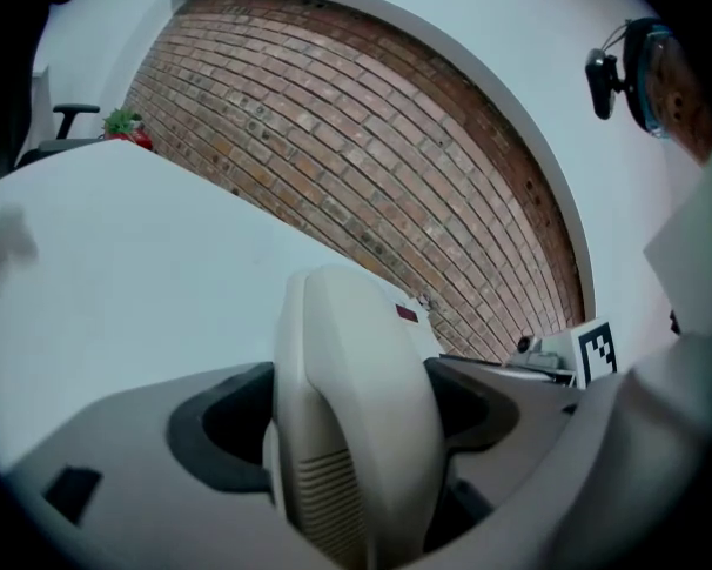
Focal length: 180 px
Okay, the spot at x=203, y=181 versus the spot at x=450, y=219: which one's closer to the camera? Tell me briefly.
The spot at x=203, y=181 is closest.

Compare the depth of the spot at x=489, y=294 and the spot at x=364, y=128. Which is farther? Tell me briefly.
That would be the spot at x=489, y=294.

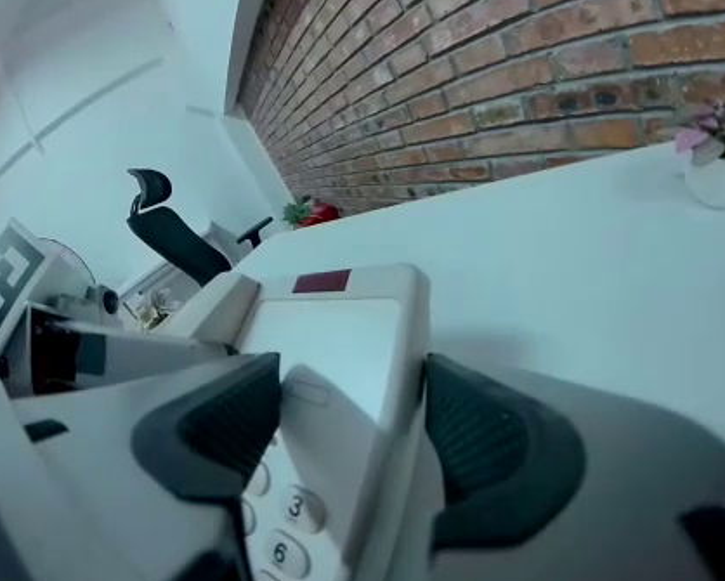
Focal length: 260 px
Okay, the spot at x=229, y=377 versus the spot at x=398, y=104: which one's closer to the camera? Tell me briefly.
The spot at x=229, y=377 is closest.

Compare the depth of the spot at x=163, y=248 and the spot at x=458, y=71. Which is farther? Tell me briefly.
That would be the spot at x=163, y=248.

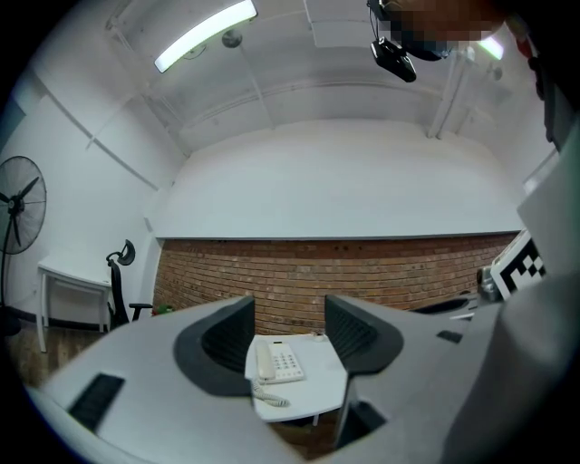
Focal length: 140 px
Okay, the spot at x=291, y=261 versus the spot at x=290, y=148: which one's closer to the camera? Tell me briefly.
The spot at x=291, y=261 is closest.

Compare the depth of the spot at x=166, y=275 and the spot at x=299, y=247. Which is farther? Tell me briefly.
That would be the spot at x=166, y=275.

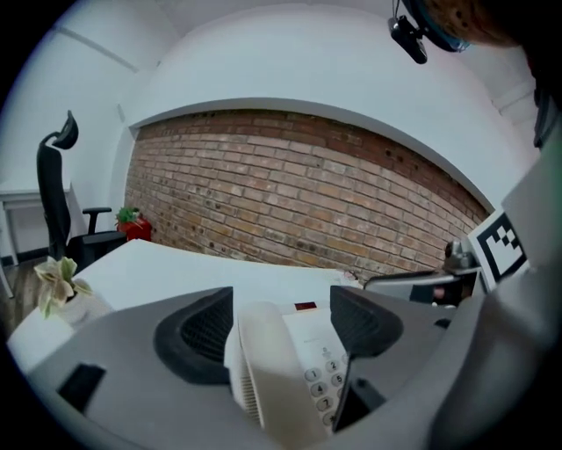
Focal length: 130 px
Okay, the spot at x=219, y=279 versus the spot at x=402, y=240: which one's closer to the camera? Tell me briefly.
The spot at x=219, y=279 is closest.

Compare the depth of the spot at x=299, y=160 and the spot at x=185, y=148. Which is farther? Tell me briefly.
That would be the spot at x=185, y=148.

